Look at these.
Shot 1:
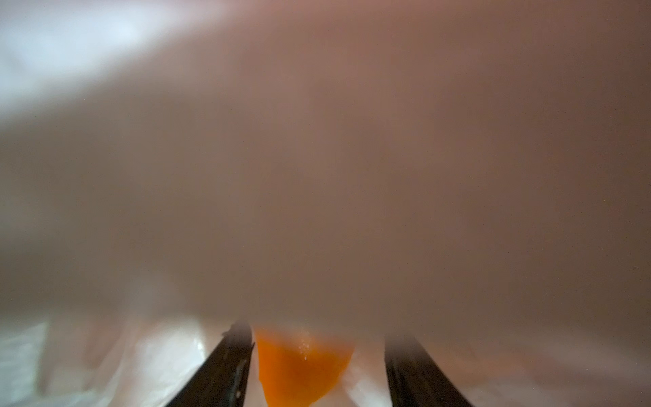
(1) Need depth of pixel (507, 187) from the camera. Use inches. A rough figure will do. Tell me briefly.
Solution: Its depth is about 5 inches.
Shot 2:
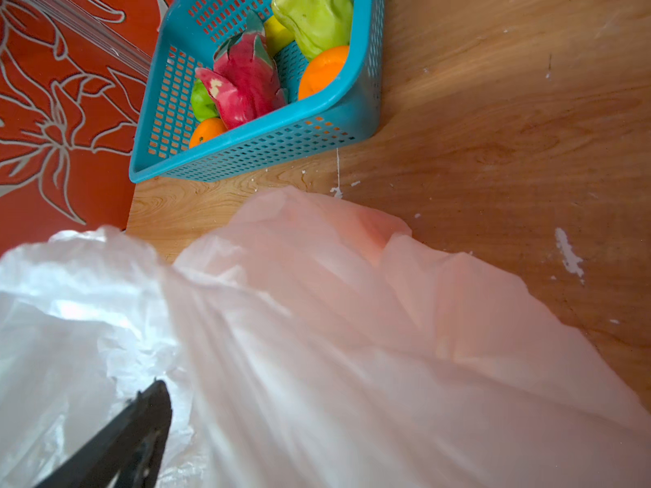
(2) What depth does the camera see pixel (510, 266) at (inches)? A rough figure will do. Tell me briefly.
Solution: 8 inches from the camera.
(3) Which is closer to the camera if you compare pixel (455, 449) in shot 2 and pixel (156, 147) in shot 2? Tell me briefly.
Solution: Pixel (455, 449) in shot 2.
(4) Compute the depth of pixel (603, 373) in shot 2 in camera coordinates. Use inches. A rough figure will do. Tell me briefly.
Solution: Roughly 6 inches from the viewpoint.
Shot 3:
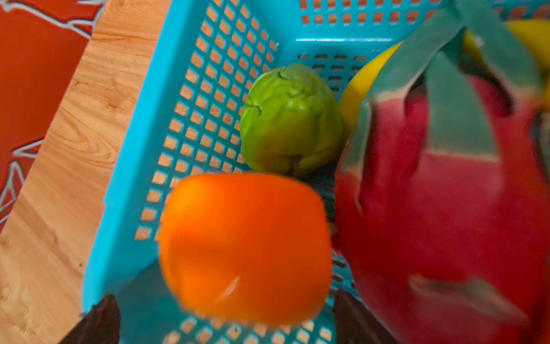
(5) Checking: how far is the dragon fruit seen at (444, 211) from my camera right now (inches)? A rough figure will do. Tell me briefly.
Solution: The depth is 5 inches.
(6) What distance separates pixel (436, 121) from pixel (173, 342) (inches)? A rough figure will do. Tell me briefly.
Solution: 6 inches
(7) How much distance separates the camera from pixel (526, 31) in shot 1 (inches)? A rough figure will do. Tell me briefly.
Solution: Estimated at 5 inches.
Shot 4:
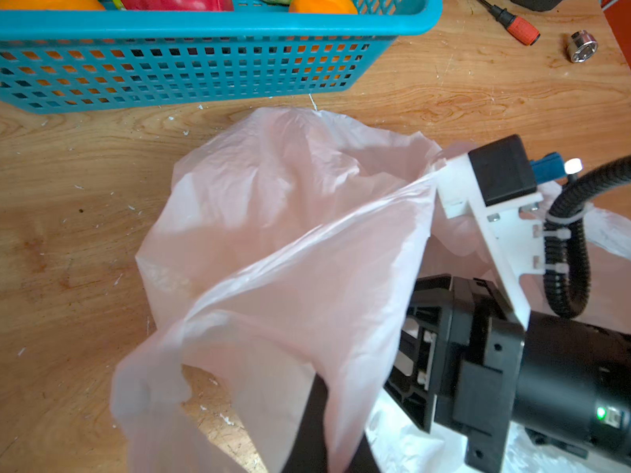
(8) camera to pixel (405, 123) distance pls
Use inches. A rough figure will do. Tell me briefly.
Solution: Maybe 11 inches.
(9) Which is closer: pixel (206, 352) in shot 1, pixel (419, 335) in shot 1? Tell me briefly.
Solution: Pixel (419, 335) in shot 1 is nearer.
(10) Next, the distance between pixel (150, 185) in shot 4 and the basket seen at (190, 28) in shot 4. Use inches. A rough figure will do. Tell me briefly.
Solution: Just about 5 inches.
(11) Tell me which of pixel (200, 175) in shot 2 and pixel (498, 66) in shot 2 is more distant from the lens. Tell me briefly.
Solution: Farther: pixel (200, 175) in shot 2
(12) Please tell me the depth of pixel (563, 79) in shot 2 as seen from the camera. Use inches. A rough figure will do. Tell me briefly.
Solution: Approximately 8 inches.
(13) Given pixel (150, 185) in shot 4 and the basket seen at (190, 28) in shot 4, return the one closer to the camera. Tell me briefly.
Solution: Looks like the basket seen at (190, 28) in shot 4.
